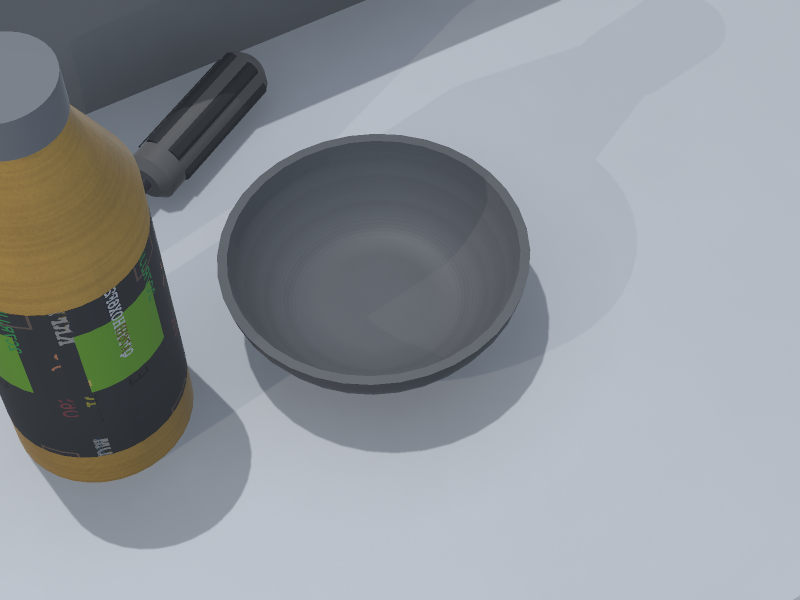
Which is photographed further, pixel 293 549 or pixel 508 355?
pixel 508 355

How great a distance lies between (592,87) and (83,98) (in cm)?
17.6

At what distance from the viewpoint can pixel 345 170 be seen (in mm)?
539

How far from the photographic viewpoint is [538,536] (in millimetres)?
483

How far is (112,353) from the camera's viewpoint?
450 mm

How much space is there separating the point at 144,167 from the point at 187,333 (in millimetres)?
59

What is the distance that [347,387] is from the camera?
19.07 inches

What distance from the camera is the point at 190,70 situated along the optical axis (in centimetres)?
59.3

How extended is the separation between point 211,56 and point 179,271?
9.2 centimetres

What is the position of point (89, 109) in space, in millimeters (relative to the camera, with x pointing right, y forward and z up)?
(-108, 582, 66)

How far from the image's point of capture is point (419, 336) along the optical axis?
0.52 meters

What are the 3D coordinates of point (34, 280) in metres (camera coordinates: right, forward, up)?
(-0.091, 0.415, 0.005)

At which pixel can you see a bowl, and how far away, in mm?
(373, 263), 537 mm

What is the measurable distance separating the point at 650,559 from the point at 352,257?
138mm

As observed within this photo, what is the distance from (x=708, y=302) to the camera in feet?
1.74

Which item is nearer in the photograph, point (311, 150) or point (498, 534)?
point (498, 534)

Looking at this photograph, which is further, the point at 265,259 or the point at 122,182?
the point at 265,259

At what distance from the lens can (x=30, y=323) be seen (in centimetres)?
43.0
